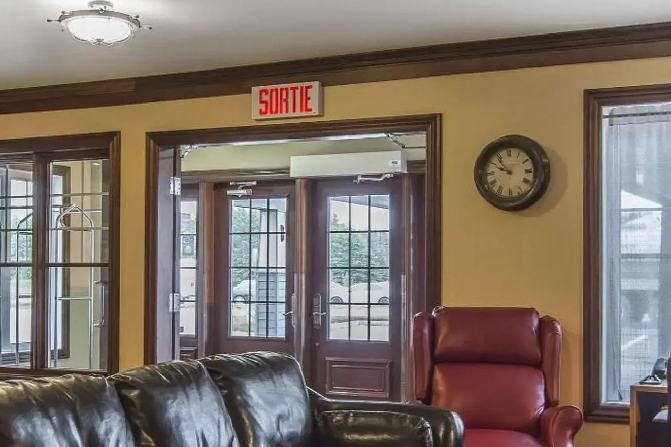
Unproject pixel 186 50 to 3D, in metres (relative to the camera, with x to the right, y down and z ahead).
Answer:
(-0.83, -0.96, 5.71)

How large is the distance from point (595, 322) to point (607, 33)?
1.45 m

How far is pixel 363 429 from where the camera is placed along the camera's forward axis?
391cm

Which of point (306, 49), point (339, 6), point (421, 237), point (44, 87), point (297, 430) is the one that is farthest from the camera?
point (421, 237)

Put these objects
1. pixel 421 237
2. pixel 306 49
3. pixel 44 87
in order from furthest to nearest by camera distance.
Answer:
pixel 421 237 → pixel 44 87 → pixel 306 49

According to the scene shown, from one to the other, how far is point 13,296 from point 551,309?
376cm

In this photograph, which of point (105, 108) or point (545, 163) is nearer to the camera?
point (545, 163)

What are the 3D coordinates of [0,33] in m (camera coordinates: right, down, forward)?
(-1.74, -0.98, 5.26)

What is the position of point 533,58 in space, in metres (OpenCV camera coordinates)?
(1.03, -0.85, 5.33)

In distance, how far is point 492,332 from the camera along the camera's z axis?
16.7ft

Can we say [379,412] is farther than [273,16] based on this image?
No

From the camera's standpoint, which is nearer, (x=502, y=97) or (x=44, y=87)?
(x=502, y=97)

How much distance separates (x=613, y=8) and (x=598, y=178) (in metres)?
0.87

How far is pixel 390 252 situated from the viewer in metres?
8.00

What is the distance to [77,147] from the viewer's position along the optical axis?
262 inches

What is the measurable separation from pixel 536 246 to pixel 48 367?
346 centimetres

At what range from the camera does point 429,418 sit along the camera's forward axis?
3859 millimetres

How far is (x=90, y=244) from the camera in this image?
6758 millimetres

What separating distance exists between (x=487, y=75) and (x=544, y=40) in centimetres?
36

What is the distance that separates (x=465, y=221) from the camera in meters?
5.48

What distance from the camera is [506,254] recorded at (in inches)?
212

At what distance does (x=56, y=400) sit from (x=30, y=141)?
4241 millimetres

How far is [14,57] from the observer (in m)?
5.86
